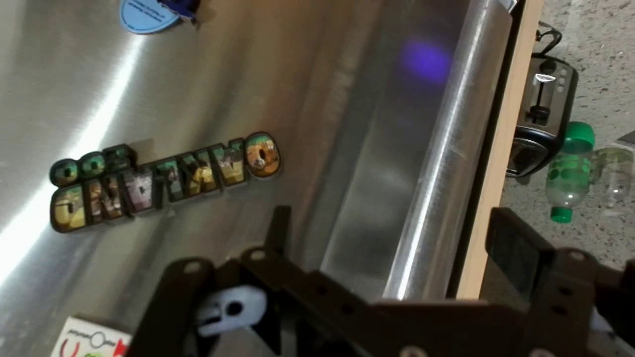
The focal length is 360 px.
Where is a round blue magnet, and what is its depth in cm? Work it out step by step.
Pixel: (146, 18)
Endpoints: (120, 16), (178, 16)
Span in the image = 178 − 120 = 58 px
Physical span ≈ 4.5 cm
Depth = focal length × physical span ÷ span in the image = 360 × 4.5 ÷ 58 = 27.9 cm
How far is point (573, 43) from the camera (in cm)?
73.2
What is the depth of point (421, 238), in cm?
25.4
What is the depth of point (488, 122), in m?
0.33
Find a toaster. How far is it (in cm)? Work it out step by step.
Pixel: (552, 76)
Endpoints: (531, 173), (556, 58)
Span in the image = √((556 − 531)² + (173 − 58)²) = 118 px
Physical span ≈ 25.4 cm
Depth = focal length × physical span ÷ span in the image = 360 × 25.4 ÷ 118 = 77.5 cm
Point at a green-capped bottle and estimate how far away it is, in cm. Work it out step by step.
Pixel: (569, 167)
Endpoints: (562, 223), (576, 121)
Span in the image = √((576 − 562)² + (223 − 121)²) = 103 px
Physical span ≈ 26.7 cm
Depth = focal length × physical span ÷ span in the image = 360 × 26.7 ÷ 103 = 93.3 cm
